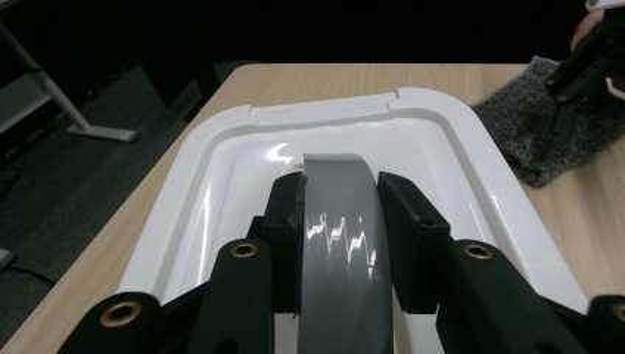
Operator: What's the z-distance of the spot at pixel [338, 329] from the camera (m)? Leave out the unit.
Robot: 0.067
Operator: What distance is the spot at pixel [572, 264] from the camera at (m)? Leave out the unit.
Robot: 0.261
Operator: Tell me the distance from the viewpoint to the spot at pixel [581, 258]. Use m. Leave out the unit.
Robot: 0.263
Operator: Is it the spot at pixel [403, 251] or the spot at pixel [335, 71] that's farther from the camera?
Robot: spot at pixel [335, 71]
